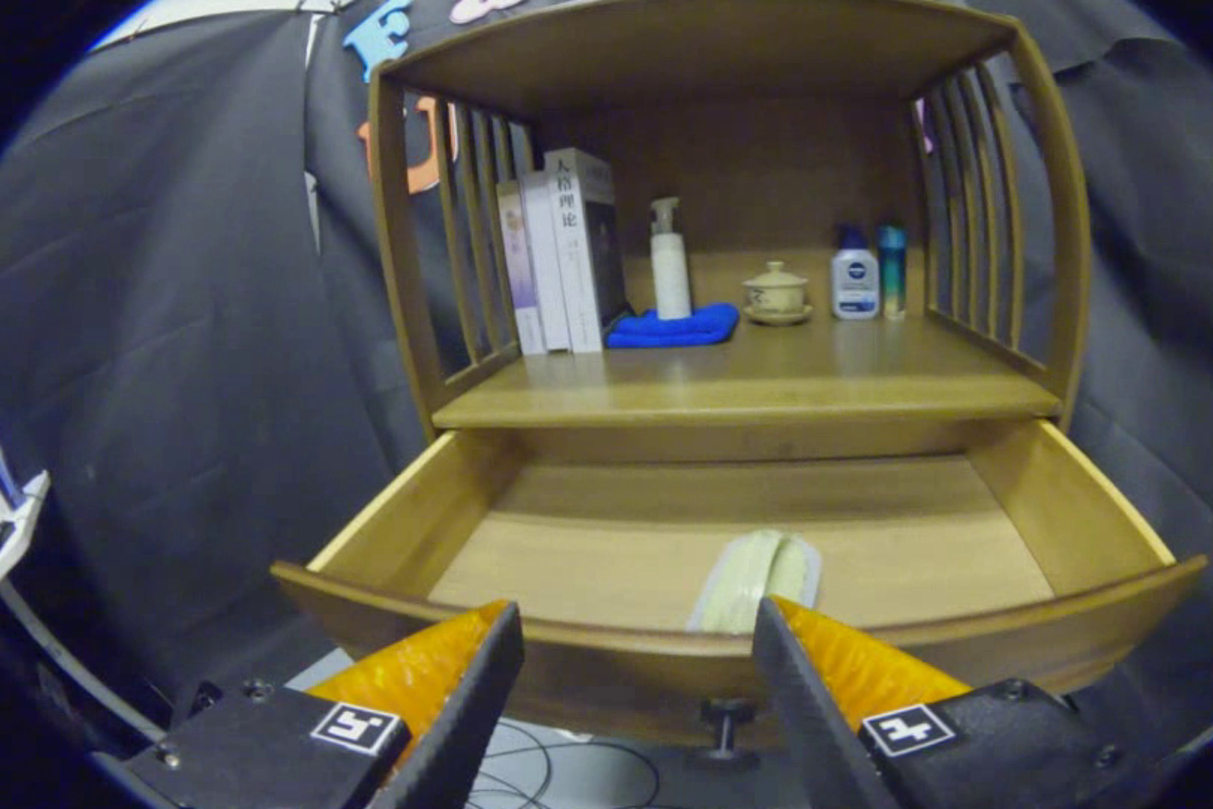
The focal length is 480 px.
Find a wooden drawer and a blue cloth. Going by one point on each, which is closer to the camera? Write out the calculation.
Wooden drawer: pixel (998, 565), depth ≈ 27.6 cm
Blue cloth: pixel (704, 325), depth ≈ 52.9 cm
Depths: 27.6 < 52.9
Closer to the camera: wooden drawer
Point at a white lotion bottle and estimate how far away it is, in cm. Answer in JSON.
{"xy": [665, 240], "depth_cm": 55.6}
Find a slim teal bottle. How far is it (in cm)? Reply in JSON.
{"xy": [891, 232], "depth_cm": 51.0}
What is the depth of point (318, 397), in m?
0.958
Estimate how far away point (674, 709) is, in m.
0.172
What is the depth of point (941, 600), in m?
0.265
